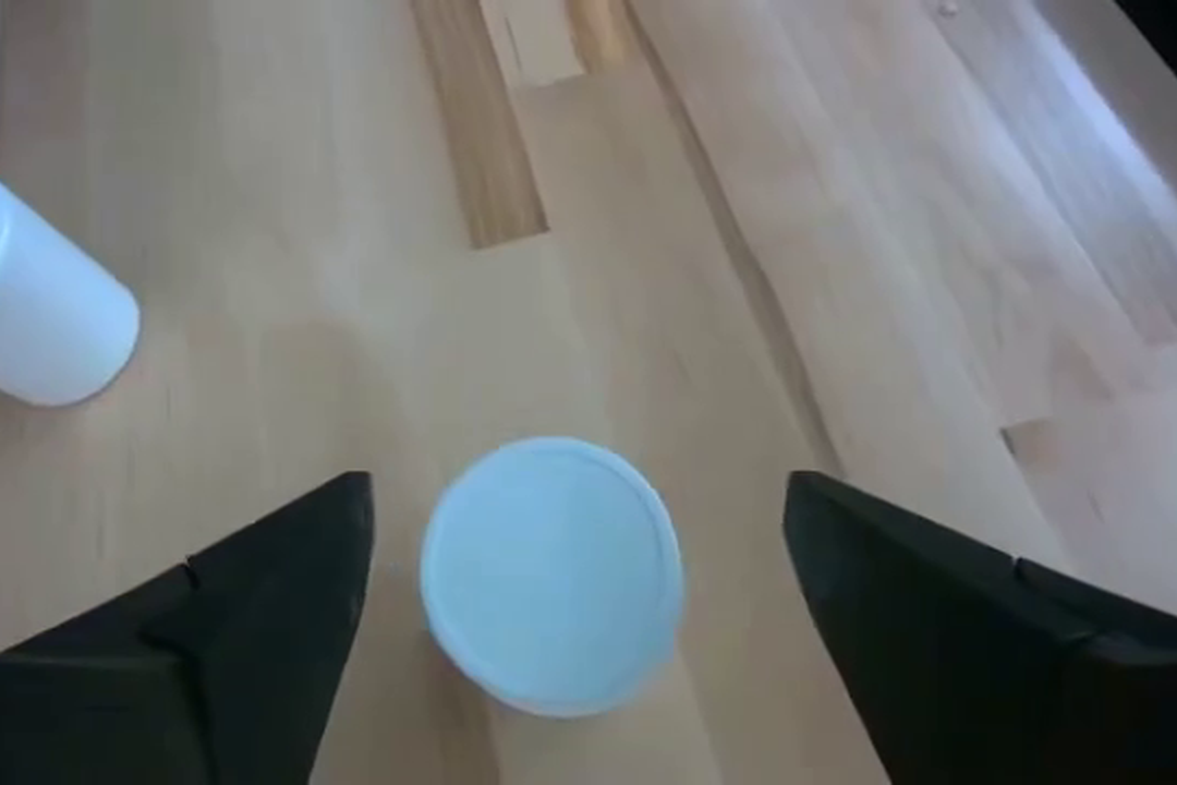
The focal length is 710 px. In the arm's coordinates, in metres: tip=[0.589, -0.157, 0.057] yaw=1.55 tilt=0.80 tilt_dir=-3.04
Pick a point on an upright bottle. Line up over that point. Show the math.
Upright bottle: at (552, 572)
Going straight down, the gripper lands at: (596, 512)
Offset right in the image: about -0.006 m
Offset up in the image: about -0.011 m
Image right, in the arm's axes = (cos(yaw), sin(yaw)) = (cos(1.55), sin(1.55)) = (0.021, 1.000)
Image up, in the arm's axes = (-sin(yaw), cos(yaw)) = (-1.000, 0.021)
Move = offset right * image right + offset up * image up = -0.006 * (0.021, 1.000) + (-0.011) * (-1.000, 0.021) = (0.011, -0.006) m
Target = tip + move = (0.589, -0.157) + (0.011, -0.006) = (0.600, -0.163) m
Distance to move = sqrt(0.011^2 + (-0.006)^2) = 0.013 m
Lined up before moving (within 0.02 m)? 0.013 < 0.02, so yes
